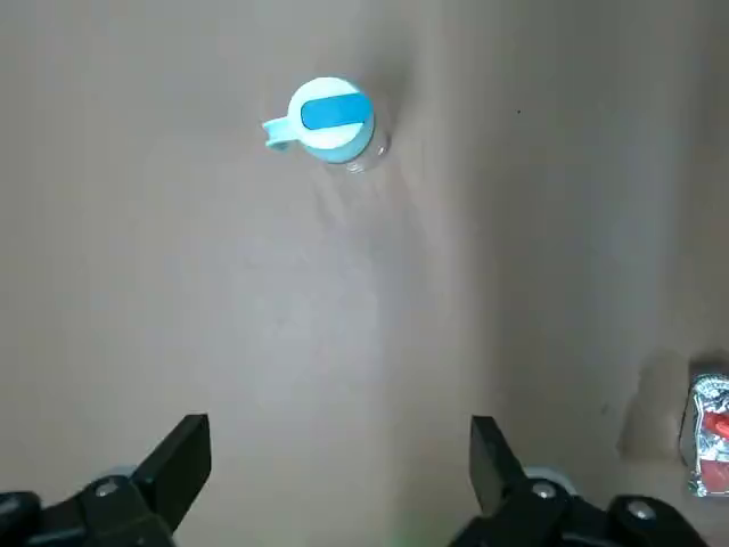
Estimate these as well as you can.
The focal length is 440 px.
How far does the point at (501, 252) lie from the point of view of this shot?
Answer: 54 cm
What distance separates the point at (304, 470) from the point at (215, 136)?
Answer: 46 cm
the depth at the point at (215, 136)?
Answer: 54 cm
